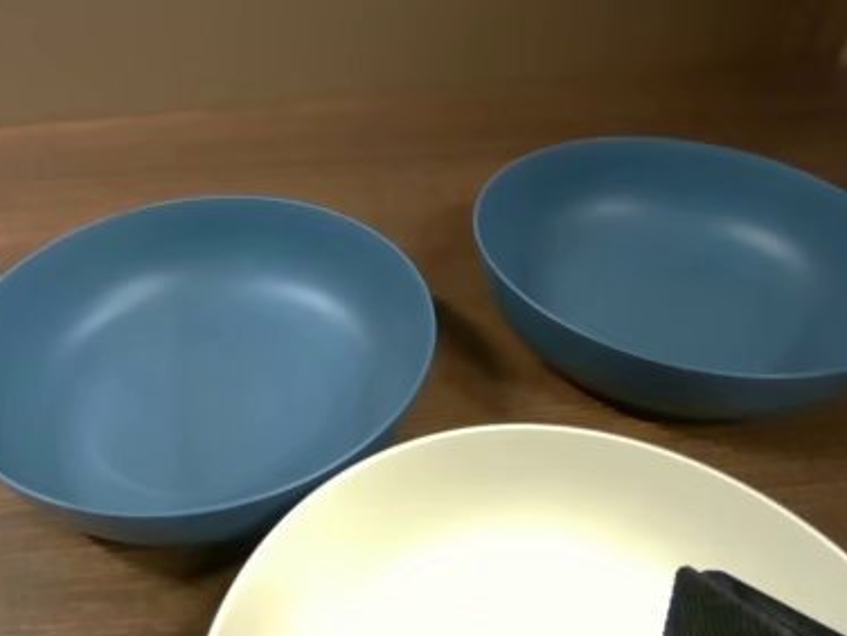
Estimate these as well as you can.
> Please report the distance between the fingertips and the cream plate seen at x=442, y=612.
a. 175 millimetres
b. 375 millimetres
a.
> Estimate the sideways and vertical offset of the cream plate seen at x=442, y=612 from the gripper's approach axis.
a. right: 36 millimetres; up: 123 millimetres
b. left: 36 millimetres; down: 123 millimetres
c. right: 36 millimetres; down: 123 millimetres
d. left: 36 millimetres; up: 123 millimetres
c.
